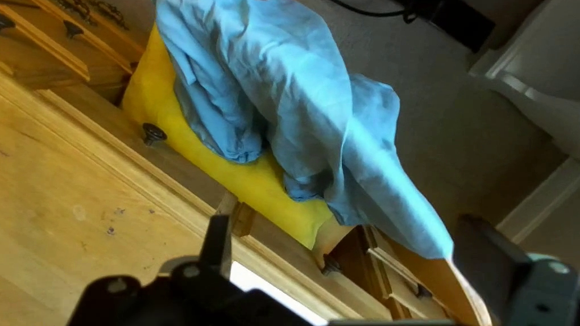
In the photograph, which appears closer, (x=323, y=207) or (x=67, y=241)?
(x=67, y=241)

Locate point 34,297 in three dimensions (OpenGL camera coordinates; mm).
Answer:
(-277, -146, -433)

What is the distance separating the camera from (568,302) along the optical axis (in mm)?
96

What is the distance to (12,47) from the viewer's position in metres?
0.47

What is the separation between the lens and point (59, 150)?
0.40 meters

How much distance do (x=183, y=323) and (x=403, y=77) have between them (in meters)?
1.04

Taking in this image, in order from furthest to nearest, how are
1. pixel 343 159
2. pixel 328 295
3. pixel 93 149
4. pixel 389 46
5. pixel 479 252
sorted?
pixel 389 46 → pixel 328 295 → pixel 93 149 → pixel 343 159 → pixel 479 252

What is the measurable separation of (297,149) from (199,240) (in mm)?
138

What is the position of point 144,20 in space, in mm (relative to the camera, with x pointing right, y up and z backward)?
(-375, 368, -1071)

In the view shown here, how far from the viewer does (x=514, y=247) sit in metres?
0.13

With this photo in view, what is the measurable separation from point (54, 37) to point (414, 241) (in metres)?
0.56

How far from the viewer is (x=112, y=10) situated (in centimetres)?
93.2

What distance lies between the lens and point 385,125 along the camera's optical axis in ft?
1.32

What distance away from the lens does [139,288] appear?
0.10 metres

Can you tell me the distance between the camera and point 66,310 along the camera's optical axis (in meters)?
0.44

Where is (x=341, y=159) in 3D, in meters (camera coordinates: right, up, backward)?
(0.042, 0.002, -0.342)

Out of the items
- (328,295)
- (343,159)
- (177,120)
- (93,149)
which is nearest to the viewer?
(343,159)

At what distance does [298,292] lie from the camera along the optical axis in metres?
0.43

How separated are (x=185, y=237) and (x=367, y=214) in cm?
18.9

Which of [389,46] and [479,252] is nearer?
[479,252]

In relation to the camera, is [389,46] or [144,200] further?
[389,46]

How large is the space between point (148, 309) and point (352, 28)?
102.5 centimetres

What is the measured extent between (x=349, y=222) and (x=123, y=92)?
1.474ft
